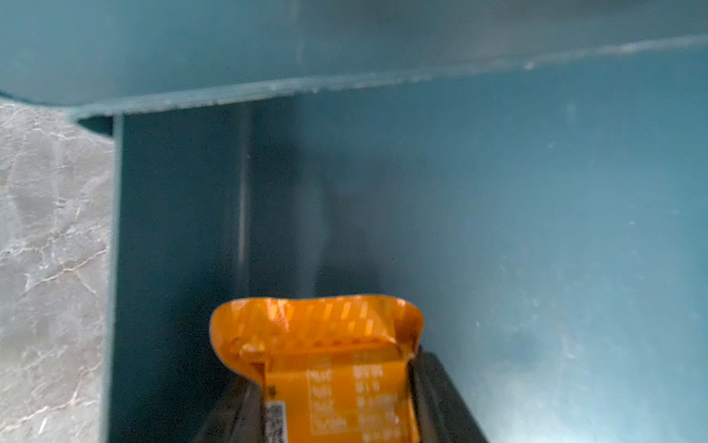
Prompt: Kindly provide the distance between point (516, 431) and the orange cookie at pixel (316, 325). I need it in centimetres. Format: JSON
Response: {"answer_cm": 7.0}

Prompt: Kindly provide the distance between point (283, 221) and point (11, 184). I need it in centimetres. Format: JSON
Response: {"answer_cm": 11.9}

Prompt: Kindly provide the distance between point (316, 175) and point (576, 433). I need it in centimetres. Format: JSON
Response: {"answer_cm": 10.4}

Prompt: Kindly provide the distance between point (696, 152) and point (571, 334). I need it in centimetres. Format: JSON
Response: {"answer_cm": 6.3}

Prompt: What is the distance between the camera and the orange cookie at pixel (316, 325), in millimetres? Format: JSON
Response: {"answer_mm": 95}

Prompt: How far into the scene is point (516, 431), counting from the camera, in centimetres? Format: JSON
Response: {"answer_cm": 12.2}

